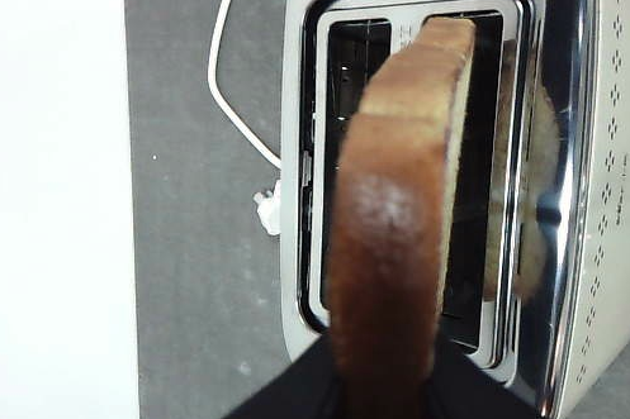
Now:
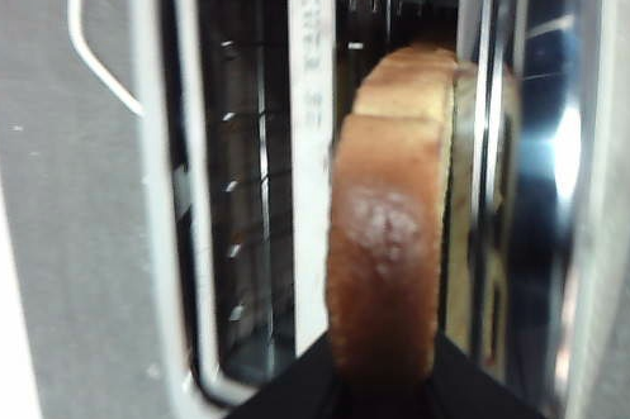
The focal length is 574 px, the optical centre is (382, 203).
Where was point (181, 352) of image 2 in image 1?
[293, 290]
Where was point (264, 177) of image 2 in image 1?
hidden
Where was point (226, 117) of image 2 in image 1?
[339, 124]
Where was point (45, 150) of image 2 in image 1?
[174, 174]
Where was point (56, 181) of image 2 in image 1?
[180, 201]
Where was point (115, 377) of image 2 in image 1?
[209, 375]
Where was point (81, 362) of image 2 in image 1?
[181, 361]
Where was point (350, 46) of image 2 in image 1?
hidden
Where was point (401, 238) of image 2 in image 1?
moved
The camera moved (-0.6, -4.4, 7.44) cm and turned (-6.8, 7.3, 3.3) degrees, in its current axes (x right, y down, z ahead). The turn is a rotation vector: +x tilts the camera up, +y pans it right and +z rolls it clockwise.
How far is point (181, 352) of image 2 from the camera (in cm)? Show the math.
Same point in image 1: (293, 290)
Lens distortion: small
Without the rotation = (293, 290) rotated by (6.8, -7.3, -3.3) degrees = (221, 230)
Parallax in y = 230 - 352 = -122 px
Pixels from centre = 230 - 203 = 27 px
Depth = (focal length * move down - pixels from centre * move ahead) / parallax = (574 * (-4.4) - 27 * 7.44) / (-122) = (-2525.6 - 200.88) / (-122) = -2726.48 / (-122) = 22.3 cm
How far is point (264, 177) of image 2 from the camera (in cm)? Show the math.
Same point in image 1: hidden, so can't triangulate
Depth by eye: about 22.5 cm
